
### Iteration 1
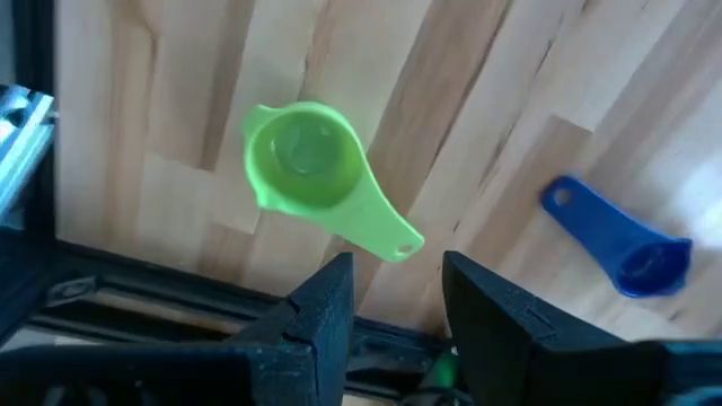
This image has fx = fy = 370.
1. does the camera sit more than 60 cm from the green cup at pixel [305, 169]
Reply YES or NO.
NO.
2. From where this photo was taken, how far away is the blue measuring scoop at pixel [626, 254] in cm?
25.5 cm.
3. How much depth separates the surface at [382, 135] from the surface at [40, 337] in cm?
4.3 cm.

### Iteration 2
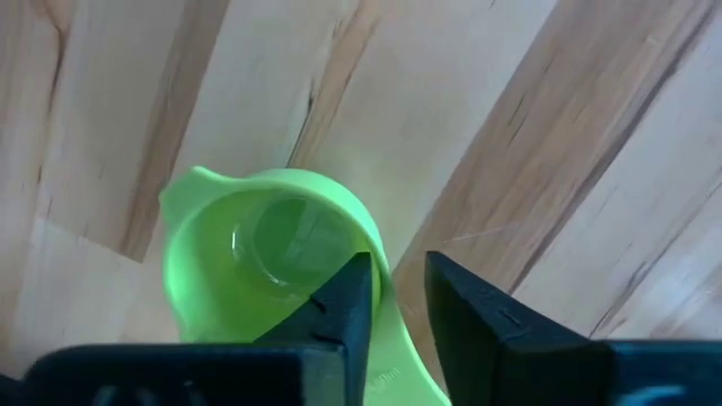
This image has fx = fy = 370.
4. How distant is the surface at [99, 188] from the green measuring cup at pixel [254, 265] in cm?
6.5 cm.
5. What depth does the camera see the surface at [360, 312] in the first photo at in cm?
30.3 cm.
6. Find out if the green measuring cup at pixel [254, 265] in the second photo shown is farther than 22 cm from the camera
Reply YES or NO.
NO.
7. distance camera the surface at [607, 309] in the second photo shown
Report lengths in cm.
13.7 cm.
